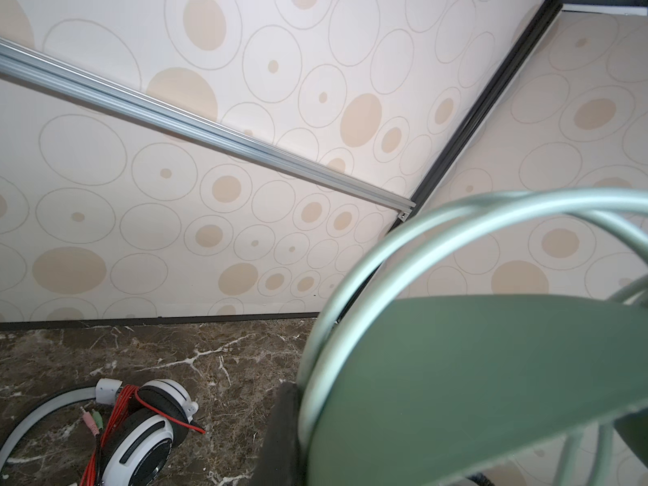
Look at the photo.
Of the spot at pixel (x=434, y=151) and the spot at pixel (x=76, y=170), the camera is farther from the spot at pixel (x=434, y=151).
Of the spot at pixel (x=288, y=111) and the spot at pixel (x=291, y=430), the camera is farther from the spot at pixel (x=288, y=111).
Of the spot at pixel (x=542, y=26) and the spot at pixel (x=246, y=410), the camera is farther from the spot at pixel (x=542, y=26).
